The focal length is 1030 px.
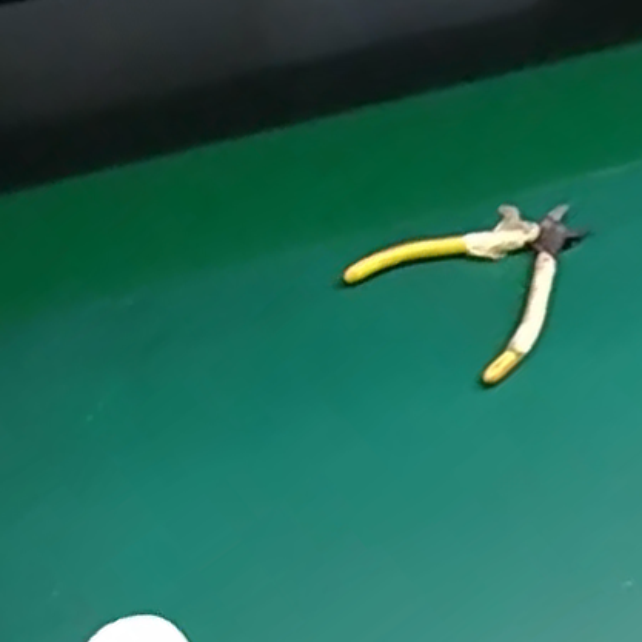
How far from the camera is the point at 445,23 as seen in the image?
174.7 centimetres

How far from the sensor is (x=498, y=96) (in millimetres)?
770

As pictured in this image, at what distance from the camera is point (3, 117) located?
1380 mm

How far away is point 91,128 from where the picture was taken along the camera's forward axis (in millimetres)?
1505

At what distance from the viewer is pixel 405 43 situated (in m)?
1.748

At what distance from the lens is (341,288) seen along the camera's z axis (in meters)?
0.603

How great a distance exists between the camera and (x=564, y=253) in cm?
63.5

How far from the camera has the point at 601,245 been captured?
2.122 ft

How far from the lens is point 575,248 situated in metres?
0.641
